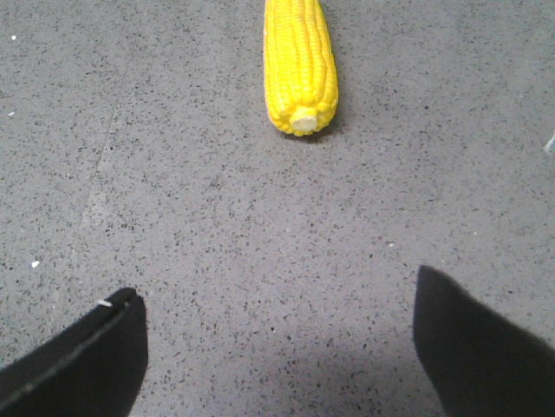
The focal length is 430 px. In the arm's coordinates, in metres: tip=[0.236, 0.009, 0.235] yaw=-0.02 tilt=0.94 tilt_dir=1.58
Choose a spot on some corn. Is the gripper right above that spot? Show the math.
Corn: at (299, 65)
Going straight down, the gripper lands at: (298, 395)
Offset right in the picture ≈ 0.011 m
Offset up in the picture ≈ 0.194 m
Picture right, in the arm's axes = (cos(yaw), sin(yaw)) = (cos(-0.02), sin(-0.02)) = (1.000, -0.020)
Picture up, in the arm's axes = (-sin(yaw), cos(yaw)) = (0.020, 1.000)
Move = offset right × picture right + offset up × picture up = 0.011 × (1.000, -0.020) + 0.194 × (0.020, 1.000) = (0.015, 0.194) m
Goal = tip + move = (0.236, 0.009) + (0.015, 0.194) = (0.251, 0.203) m
Distance to move = √(0.015² + 0.194²) = 0.195 m
Lined up (within 0.02 m)? 0.195 ≥ 0.02, so no
